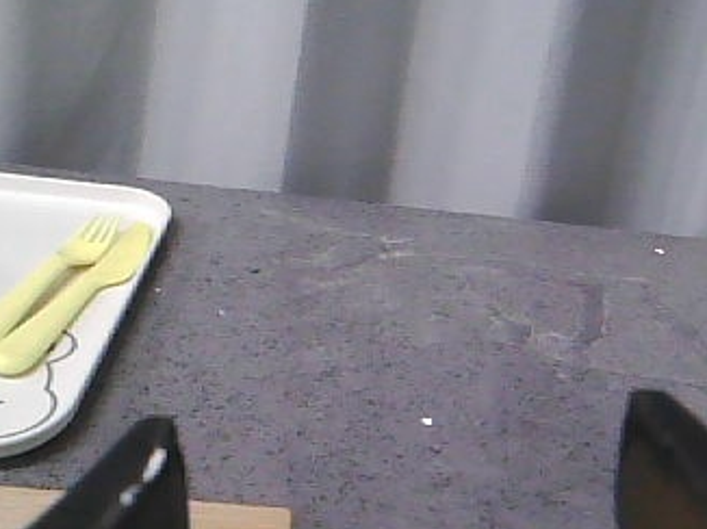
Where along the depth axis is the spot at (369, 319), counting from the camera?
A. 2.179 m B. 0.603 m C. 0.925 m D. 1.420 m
B.
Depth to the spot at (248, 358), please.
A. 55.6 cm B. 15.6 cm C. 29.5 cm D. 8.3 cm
A.
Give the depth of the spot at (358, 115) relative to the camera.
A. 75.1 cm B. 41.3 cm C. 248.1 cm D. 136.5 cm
A.
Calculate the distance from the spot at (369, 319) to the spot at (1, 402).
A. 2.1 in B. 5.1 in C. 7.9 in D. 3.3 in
C.
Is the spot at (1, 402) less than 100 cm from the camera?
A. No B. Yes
B.
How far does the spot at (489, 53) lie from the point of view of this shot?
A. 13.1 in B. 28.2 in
B.
